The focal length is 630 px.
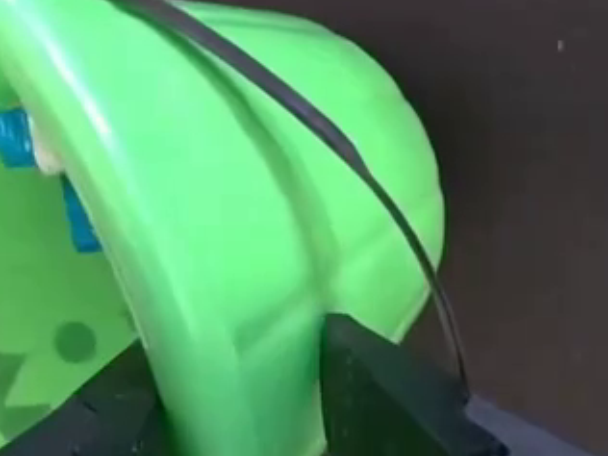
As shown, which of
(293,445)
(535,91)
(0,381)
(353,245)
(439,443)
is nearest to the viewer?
(439,443)

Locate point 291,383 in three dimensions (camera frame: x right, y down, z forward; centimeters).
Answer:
(-0.2, 2.4, 9.8)

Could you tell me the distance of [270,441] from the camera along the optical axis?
0.092 m

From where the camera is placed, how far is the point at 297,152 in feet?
0.388

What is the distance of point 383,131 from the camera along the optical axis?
17.2 centimetres

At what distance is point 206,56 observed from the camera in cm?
10.9

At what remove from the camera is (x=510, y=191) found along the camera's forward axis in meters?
0.220

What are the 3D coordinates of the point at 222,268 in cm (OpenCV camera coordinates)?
(-1.2, 0.6, 8.8)

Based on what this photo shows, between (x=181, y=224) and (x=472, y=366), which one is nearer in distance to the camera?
(x=181, y=224)

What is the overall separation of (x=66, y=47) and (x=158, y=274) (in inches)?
1.25

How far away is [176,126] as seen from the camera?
0.307 feet

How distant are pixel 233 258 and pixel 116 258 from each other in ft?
0.068

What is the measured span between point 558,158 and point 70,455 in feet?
0.621

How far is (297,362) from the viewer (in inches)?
3.95

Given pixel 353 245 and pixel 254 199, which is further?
pixel 353 245

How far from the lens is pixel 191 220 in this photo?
86 mm

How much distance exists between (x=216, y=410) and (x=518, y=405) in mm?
187

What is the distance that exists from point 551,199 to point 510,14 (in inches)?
2.35

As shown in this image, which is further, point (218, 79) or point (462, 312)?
point (462, 312)

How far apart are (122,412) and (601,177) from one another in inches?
7.18

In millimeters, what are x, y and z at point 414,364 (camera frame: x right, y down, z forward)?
(14, 18, 86)

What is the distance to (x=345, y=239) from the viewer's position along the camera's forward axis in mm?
124

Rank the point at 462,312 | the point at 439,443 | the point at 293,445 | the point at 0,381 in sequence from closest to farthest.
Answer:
the point at 439,443
the point at 293,445
the point at 0,381
the point at 462,312
